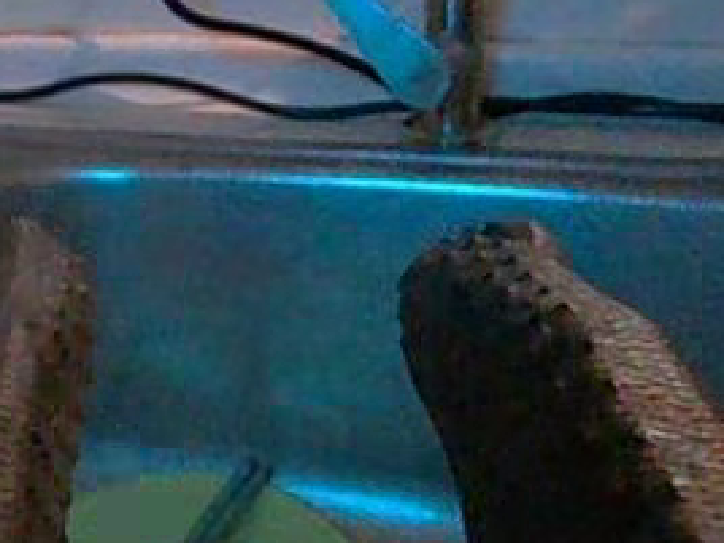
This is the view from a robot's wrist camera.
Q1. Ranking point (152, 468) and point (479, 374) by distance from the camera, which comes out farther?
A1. point (152, 468)

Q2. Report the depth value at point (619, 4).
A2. approximately 51.0 cm

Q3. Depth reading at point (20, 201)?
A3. approximately 46.8 cm

